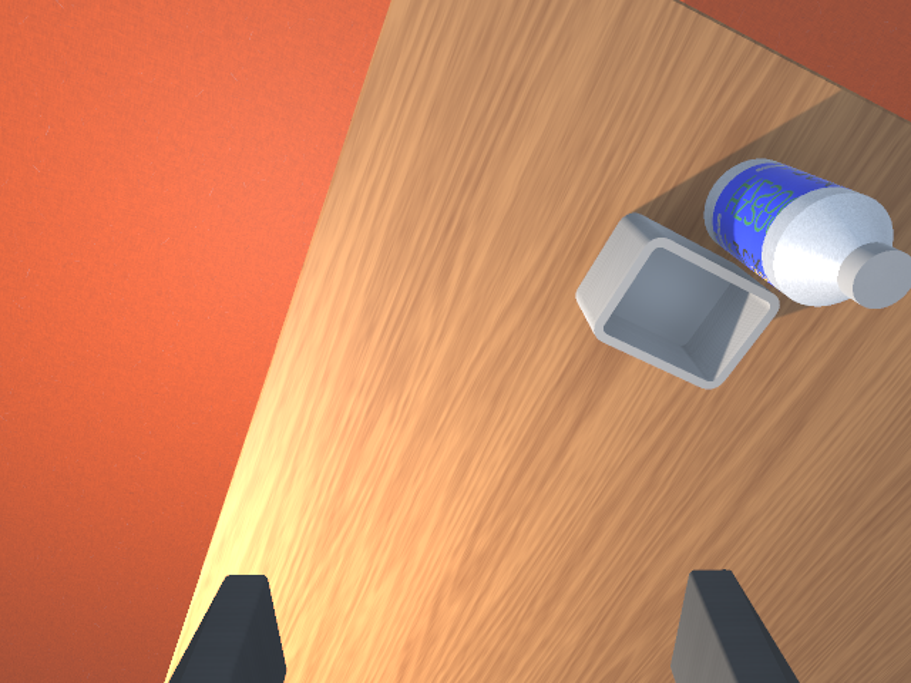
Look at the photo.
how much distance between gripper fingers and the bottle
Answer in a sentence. That's about 0.297 m.
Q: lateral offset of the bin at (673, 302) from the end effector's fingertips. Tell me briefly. For the bin: 0.151 m to the right.
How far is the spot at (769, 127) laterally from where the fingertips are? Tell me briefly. 0.196 m to the right, roughly.
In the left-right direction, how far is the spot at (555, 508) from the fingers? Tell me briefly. Roughly 0.078 m to the right.
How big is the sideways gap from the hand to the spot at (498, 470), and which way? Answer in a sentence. It's 0.028 m to the right.
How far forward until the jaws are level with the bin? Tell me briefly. The bin: 0.343 m.
